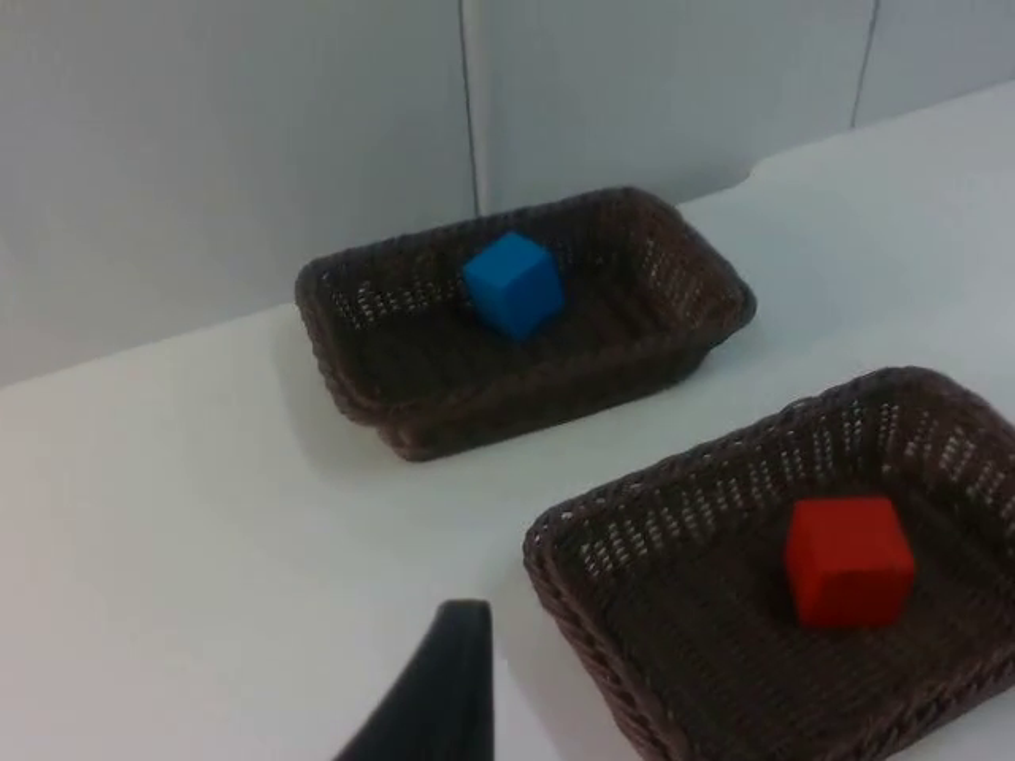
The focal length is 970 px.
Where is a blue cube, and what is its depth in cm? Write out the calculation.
Position in the image: (513, 281)
Endpoints: (480, 313), (551, 257)
Size in pixels = sqrt((551 - 480)^2 + (313 - 257)^2) = 90 px
True size ≈ 6.7 cm
Distance = focal length * true size / size in pixels = 970 * 6.7 / 90 = 72.2 cm
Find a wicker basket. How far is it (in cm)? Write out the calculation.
Position in the image: (409, 363)
Endpoints: (323, 372), (725, 263)
Size in pixels = sqrt((725 - 323)^2 + (372 - 263)^2) = 417 px
True size ≈ 29.4 cm
Distance = focal length * true size / size in pixels = 970 * 29.4 / 417 = 68.4 cm
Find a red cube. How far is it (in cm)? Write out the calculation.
Position in the image: (850, 566)
Endpoints: (785, 562), (914, 562)
Size in pixels = 914 - 785 = 129 px
True size ≈ 6.9 cm
Distance = focal length * true size / size in pixels = 970 * 6.9 / 129 = 51.9 cm
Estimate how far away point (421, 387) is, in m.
0.685
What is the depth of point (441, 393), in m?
0.599
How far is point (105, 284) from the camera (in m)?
0.716
